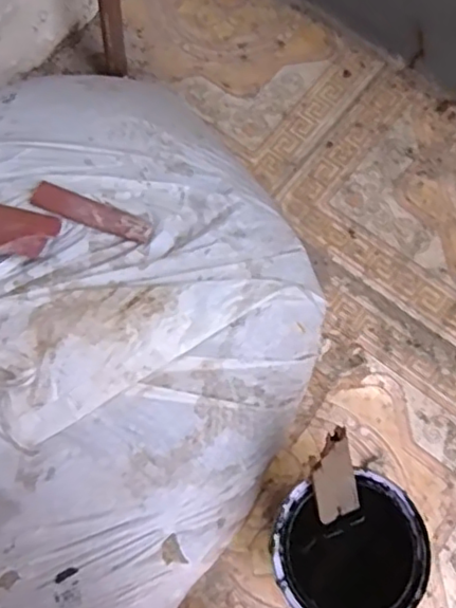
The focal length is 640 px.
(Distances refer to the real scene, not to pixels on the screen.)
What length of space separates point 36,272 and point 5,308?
36 mm

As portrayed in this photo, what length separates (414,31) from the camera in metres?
0.628

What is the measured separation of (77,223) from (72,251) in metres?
0.025

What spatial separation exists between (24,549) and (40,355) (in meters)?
0.135

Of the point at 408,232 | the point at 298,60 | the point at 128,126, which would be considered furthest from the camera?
the point at 298,60

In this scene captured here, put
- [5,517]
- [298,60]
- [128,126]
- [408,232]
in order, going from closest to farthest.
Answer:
[5,517], [128,126], [408,232], [298,60]

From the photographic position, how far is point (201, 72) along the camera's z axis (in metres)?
0.695

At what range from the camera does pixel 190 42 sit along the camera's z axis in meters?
0.706

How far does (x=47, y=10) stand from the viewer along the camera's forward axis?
2.138 ft

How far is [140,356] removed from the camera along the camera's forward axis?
486mm

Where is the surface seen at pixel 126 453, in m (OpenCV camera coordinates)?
(-0.075, 0.110, 0.491)

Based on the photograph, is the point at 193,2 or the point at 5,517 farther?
the point at 193,2

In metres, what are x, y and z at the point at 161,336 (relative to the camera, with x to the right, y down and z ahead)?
(-0.050, 0.024, 0.490)

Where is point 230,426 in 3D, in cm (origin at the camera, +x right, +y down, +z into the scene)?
(0.2, 9.3, 50.1)

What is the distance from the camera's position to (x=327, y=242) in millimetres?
631

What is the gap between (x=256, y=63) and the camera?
0.697m

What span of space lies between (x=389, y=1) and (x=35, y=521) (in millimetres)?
567

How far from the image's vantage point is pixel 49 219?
52.2 cm

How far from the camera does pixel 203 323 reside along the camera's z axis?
494 mm

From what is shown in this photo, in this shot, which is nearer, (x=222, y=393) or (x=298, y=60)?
(x=222, y=393)

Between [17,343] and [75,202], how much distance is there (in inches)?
4.85

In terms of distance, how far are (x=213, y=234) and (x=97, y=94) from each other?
182 millimetres
